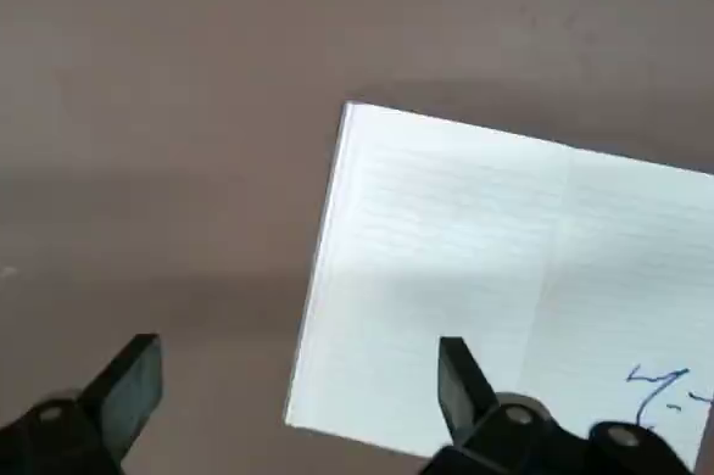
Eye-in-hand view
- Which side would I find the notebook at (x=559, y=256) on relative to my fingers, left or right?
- Right!
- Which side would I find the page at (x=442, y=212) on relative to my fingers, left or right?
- Right!
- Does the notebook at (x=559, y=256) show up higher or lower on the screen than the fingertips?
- In the image, the notebook at (x=559, y=256) appears higher than the fingertips.
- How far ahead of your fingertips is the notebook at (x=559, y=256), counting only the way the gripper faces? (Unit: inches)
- 5.7 in ahead.
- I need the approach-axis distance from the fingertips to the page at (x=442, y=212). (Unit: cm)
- The page at (x=442, y=212) is 13.8 cm ahead.
